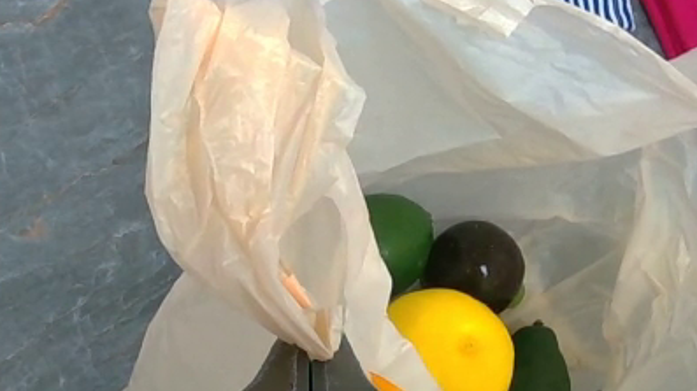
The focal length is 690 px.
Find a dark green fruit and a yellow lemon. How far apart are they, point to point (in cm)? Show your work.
Dark green fruit: pixel (476, 258), depth ≈ 42.4 cm
Yellow lemon: pixel (460, 339), depth ≈ 33.2 cm
Gap in the image plane ≈ 4.8 cm
Depth gap = 42.4 - 33.2 = 9.2 cm
Distance = √(gap in the image plane² + depth gap²) = √(4.8² + 9.2²) = 10.4 cm
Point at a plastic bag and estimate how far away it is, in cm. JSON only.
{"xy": [683, 202], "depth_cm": 34.2}
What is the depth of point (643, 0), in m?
0.624
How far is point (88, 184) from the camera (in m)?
0.445
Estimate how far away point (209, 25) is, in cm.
12.3
